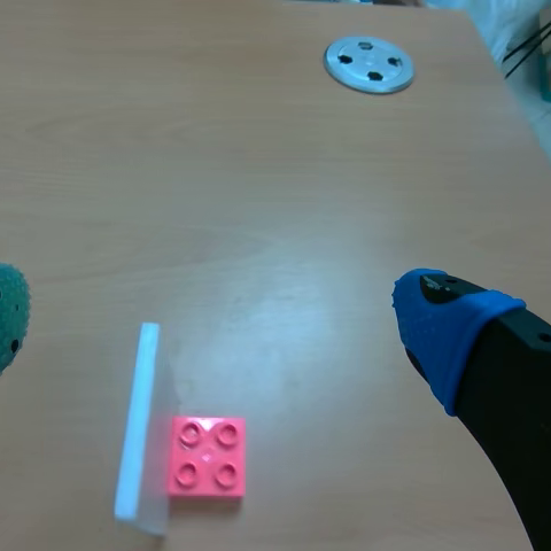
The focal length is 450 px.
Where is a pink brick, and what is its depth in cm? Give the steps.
Location: (208, 456)
Opposite edges: (205, 498), (208, 417)
Span in the image = sqrt((208 - 205)**2 + (498 - 417)**2) = 81 px
Physical span ~ 3.4 cm
Distance from the camera = focal length * physical span / span in the image = 450 * 3.4 / 81 = 18.9 cm
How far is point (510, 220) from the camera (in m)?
0.300
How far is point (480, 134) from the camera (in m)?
0.342
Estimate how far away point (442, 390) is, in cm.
9.6
